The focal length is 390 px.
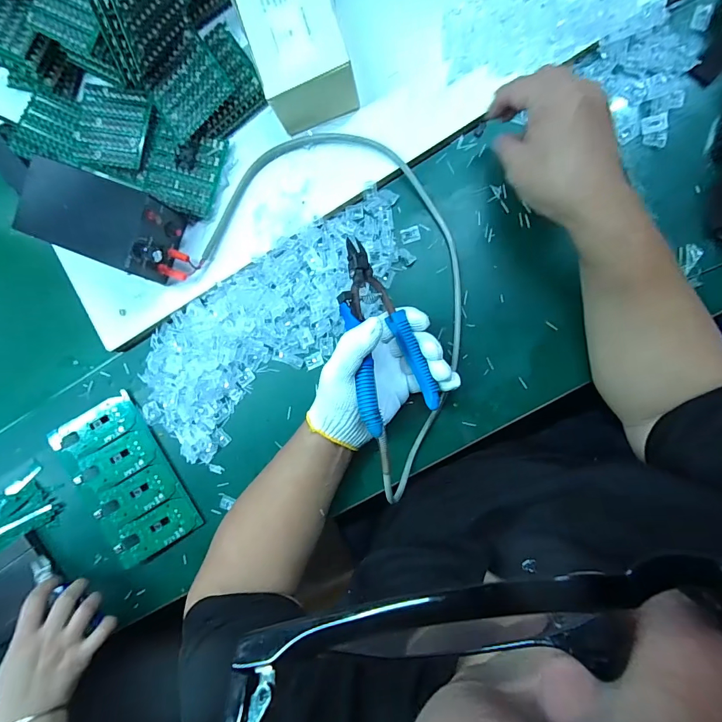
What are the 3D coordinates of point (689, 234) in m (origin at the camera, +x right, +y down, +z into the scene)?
(0.334, -0.127, 0.398)

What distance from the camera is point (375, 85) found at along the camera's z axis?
434 mm

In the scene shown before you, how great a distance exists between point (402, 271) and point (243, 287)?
18.1 cm

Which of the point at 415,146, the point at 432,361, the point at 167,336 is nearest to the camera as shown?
the point at 432,361

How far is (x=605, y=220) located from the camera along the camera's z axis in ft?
1.02

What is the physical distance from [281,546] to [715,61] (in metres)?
0.62

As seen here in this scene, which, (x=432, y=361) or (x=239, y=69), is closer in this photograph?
(x=432, y=361)

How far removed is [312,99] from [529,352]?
342mm

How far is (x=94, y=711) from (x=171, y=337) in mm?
415

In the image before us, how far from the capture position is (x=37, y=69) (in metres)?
0.46

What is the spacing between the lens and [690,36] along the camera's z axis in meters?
0.39

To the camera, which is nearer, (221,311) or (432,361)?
(432,361)

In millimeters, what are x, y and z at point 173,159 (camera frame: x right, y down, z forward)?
(-209, -222, 450)

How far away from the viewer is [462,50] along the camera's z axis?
416mm

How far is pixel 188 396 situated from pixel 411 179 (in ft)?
1.14

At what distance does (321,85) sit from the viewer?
394mm

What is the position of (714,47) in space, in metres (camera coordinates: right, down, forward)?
(0.334, -0.295, 0.380)

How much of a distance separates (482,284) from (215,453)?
0.36 meters

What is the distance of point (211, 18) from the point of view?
0.46m

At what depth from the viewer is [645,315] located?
331 mm

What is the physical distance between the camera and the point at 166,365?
0.46m

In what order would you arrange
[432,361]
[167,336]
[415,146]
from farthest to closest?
[167,336]
[415,146]
[432,361]
